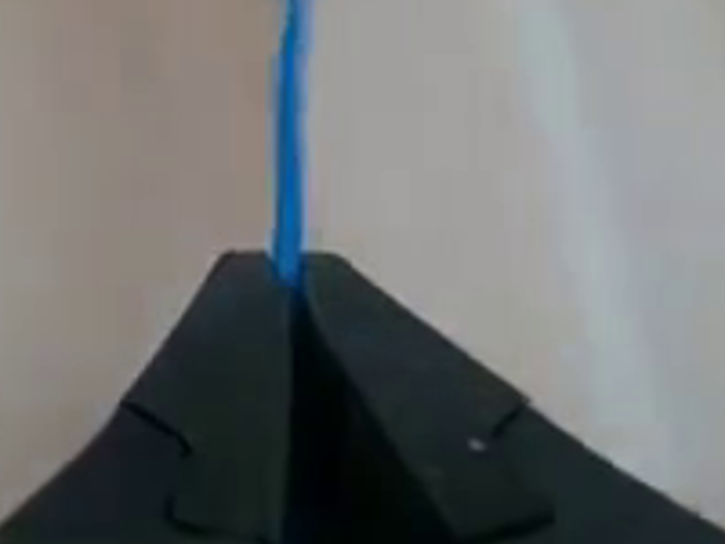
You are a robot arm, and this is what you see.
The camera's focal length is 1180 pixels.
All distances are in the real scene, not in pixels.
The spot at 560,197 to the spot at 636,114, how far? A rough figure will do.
About 2 cm.
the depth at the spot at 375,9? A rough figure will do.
17 cm from the camera.
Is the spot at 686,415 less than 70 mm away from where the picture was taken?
No.
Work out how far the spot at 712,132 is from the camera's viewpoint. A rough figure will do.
Depth: 19 cm.
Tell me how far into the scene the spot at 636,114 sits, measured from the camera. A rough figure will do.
It's roughly 18 cm from the lens.
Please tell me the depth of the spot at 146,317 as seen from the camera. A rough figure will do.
Close to 14 cm.
